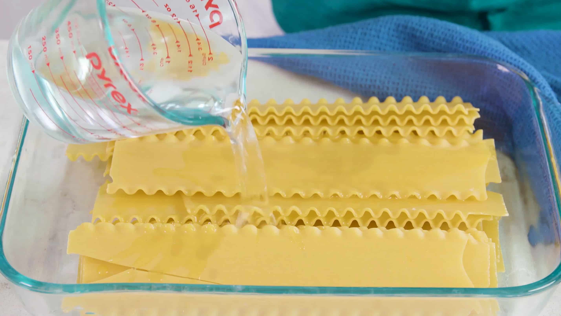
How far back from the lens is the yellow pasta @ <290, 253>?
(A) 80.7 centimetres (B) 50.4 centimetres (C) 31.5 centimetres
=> B
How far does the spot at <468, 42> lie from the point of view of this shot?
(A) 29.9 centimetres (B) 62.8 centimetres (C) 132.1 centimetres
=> B
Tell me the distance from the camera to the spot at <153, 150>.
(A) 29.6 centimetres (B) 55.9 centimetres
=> B
